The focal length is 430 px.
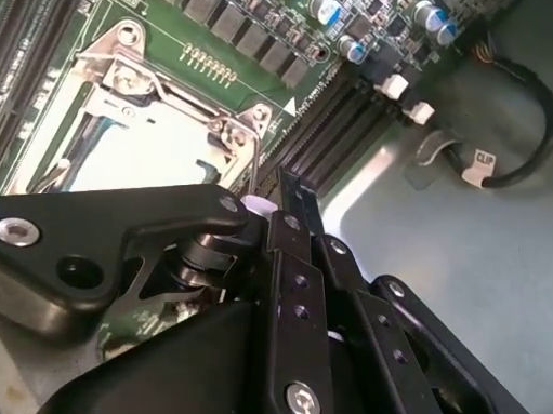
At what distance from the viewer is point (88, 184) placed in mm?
160

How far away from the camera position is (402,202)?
19.0 cm

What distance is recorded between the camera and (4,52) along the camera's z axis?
0.128m

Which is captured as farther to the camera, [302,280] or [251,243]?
[251,243]

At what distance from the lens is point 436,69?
0.182m

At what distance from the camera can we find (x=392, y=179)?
198 millimetres

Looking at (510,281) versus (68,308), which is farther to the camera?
(510,281)

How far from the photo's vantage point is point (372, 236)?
197 millimetres

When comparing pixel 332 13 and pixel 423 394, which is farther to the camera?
pixel 332 13

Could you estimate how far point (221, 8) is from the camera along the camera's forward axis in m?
0.134

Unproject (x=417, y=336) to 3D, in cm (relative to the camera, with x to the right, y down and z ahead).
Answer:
(3.4, 3.1, 10.2)

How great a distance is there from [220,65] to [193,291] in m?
0.085

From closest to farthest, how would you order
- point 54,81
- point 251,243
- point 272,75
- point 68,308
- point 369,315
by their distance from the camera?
point 68,308 → point 369,315 → point 251,243 → point 54,81 → point 272,75

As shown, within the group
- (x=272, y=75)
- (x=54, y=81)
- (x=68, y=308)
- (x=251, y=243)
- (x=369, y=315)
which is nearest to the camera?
(x=68, y=308)

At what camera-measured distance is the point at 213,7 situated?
0.133 m

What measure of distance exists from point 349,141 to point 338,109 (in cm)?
1.8

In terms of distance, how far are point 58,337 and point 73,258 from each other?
0.040 feet

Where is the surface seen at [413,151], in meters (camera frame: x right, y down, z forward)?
(0.062, -0.025, 0.192)

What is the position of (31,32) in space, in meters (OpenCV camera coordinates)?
(-0.074, -0.052, 0.127)

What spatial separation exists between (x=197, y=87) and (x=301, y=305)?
100 millimetres

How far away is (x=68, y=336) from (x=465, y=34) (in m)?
0.179

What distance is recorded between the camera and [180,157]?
164mm
